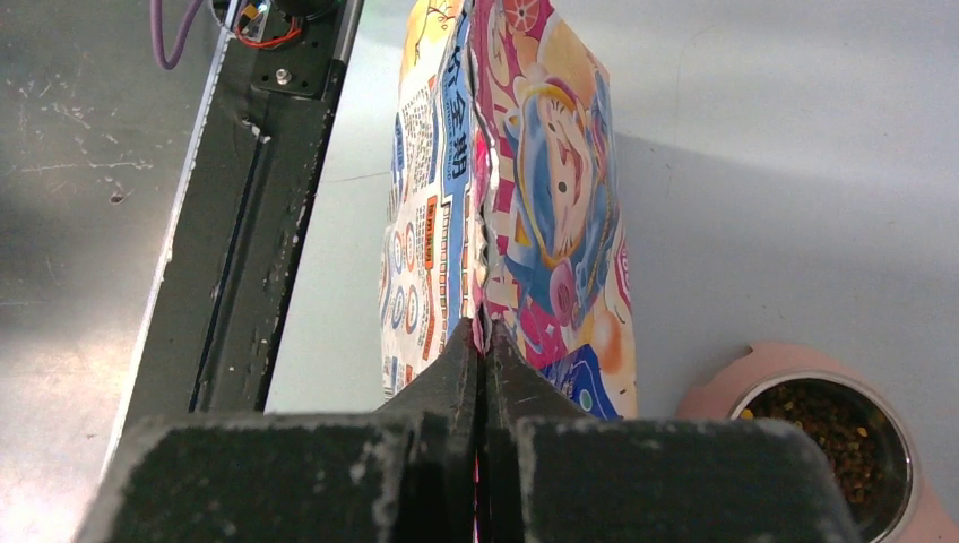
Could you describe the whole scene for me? A black two-fingered gripper is at the edge of a colourful bag printed with a cartoon face, above a pale surface. To the right is a pink bowl with a metal inner dish holding brown and yellow bits. On the left runs a scuffed black rail, with a purple cable and some red wires near the top.
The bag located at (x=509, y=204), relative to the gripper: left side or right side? Right.
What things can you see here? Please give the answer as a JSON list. ["black gripper jaws", "colourful printed bag", "pink bowl with a metal inner dish", "brown pellets with yellow bits", "black metal rail", "purple cable", "red wires", "pale tabletop"]
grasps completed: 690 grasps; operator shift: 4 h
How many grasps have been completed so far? 690 grasps have been completed.
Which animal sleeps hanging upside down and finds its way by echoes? Many bats sleep hanging upside down and find their way using echoes.
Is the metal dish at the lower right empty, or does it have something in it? It has small brown and yellow bits in it.
